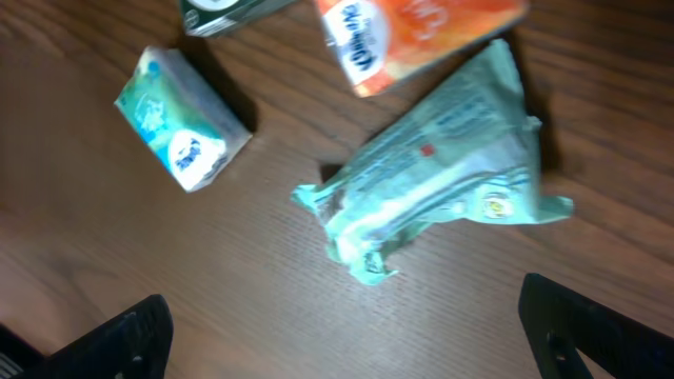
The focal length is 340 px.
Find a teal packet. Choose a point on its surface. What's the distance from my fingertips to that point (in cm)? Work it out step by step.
Where the fingertips would meet: at (333, 313), depth ≈ 9.5 cm
Teal packet: at (448, 168), depth ≈ 14.1 cm
Forward = object depth - fingertip depth = 14.1 - 9.5 = 4.6 cm
Right of the fingertips ≈ 4.7 cm
Down from the fingertips ≈ -4.3 cm
Total distance = sqrt(forward^2 + right^2 + down^2) = sqrt(4.6^2 + 4.7^2 + (-4.3)^2) = 7.9 cm
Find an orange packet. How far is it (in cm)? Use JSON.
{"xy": [392, 36], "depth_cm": 14.1}
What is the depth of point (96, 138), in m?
0.27
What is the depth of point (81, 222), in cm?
31.2
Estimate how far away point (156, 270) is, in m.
0.29
